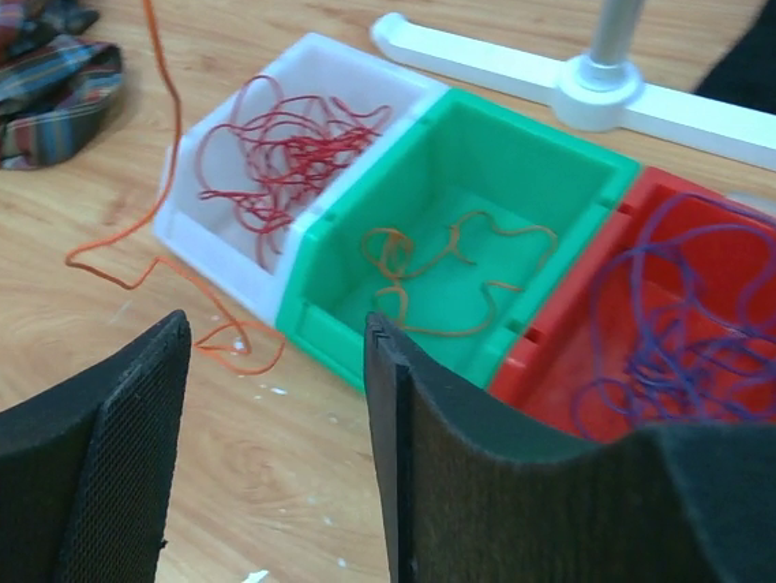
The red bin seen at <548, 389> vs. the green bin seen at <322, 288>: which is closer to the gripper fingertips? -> The green bin.
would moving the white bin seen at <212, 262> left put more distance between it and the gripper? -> Yes.
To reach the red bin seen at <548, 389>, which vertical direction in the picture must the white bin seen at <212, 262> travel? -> Down.
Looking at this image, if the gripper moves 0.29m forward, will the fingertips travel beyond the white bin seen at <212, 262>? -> Yes.
